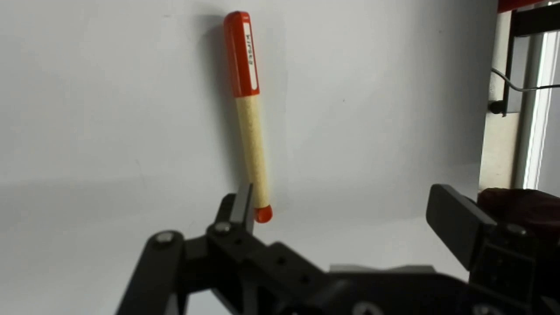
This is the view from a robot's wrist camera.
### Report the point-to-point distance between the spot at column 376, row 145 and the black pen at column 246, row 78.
I can't see the black pen here.

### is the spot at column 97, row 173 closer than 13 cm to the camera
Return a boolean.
False

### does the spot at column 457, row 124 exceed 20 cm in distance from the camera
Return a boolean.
True

